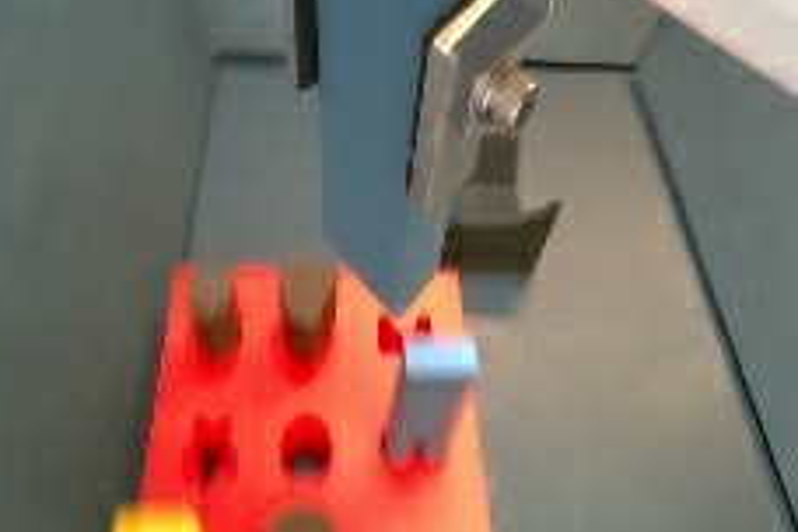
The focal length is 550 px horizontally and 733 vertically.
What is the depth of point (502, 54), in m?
0.11
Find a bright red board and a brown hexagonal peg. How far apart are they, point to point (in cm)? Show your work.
Bright red board: at (418, 519), depth ≈ 35.9 cm
Brown hexagonal peg: at (309, 285), depth ≈ 38.1 cm
Offset in the image plane ≈ 13.5 cm
Depth offset = 38.1 - 35.9 = 2.2 cm
Straight-line distance = √(offset in the image plane² + depth offset²) = √(13.5² + 2.2²) = 13.7 cm
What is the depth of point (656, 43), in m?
0.64
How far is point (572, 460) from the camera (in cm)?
43.3
